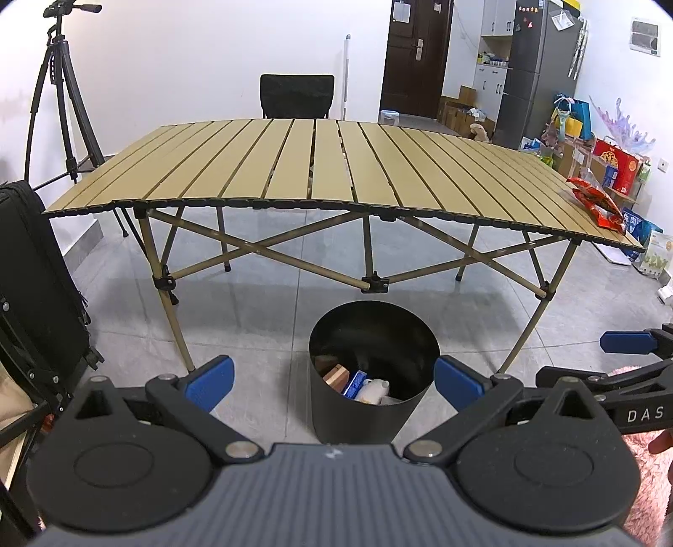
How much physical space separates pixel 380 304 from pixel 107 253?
1.160 m

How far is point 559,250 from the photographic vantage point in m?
1.346

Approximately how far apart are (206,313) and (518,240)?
1419 millimetres

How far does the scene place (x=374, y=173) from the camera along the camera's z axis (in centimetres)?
47.2

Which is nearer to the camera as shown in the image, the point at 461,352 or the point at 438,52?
the point at 461,352

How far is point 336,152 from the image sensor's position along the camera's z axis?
54.8 centimetres

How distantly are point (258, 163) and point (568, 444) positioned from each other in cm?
51.9

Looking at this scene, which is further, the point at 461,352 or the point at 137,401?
the point at 461,352

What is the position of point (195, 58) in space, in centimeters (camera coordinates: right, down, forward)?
(-88.6, -140.9, 146.9)

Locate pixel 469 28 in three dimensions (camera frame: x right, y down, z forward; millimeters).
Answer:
(1793, -3381, 2887)

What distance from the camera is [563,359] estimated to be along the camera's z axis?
809 mm

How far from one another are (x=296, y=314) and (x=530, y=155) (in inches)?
35.54

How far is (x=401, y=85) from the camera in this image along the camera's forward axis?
351.3 centimetres

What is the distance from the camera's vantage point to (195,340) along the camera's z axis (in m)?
0.794

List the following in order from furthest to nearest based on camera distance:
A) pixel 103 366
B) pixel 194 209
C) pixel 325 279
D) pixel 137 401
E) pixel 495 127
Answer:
pixel 495 127
pixel 194 209
pixel 325 279
pixel 103 366
pixel 137 401

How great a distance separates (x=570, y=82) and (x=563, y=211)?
2.817m

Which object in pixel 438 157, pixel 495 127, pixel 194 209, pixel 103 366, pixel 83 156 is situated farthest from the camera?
pixel 495 127

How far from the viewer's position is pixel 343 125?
0.744 meters

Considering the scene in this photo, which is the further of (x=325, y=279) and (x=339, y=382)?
(x=325, y=279)

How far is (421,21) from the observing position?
9.508 feet

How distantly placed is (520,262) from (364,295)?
0.768m

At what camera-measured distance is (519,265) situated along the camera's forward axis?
1191mm

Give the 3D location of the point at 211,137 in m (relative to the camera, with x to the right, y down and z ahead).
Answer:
(-0.281, -0.327, 0.620)
